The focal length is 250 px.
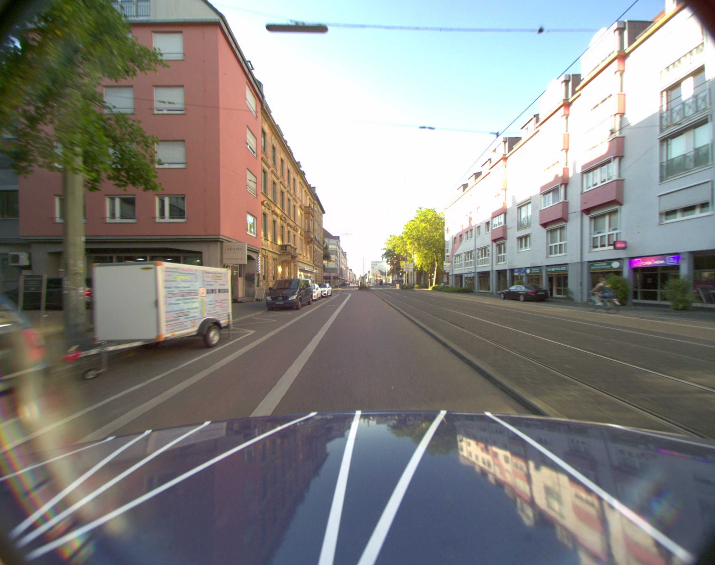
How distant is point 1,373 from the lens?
2464 millimetres

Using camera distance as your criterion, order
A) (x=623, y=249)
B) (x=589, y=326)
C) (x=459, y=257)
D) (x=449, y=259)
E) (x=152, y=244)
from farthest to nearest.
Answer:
(x=449, y=259)
(x=459, y=257)
(x=623, y=249)
(x=152, y=244)
(x=589, y=326)

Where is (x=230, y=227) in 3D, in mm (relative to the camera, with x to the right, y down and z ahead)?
(-7640, -3442, 14924)

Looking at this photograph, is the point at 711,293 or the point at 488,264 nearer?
the point at 711,293

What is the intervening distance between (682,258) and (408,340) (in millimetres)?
16192

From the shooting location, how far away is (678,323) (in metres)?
12.6

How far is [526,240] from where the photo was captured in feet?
82.7

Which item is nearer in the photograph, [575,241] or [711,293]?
[711,293]

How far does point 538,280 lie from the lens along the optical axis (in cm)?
2367

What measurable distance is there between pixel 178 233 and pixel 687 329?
25.2 meters

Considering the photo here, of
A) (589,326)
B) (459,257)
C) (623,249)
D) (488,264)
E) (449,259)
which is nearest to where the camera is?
(589,326)

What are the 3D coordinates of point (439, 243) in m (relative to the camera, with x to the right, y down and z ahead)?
(16.41, -8.48, 50.87)

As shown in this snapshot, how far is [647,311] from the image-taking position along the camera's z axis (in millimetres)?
17265

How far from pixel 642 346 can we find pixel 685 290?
33.2ft

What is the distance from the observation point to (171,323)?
207 inches

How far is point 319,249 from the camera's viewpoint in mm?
48819

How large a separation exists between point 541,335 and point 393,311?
8651mm

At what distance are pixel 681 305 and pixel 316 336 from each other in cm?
1854

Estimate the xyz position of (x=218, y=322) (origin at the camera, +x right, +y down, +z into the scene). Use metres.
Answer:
(-3.84, 1.03, 6.85)

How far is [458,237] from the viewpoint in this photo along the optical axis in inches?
1681

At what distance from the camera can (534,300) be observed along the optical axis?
20940mm

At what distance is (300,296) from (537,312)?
16.6 meters
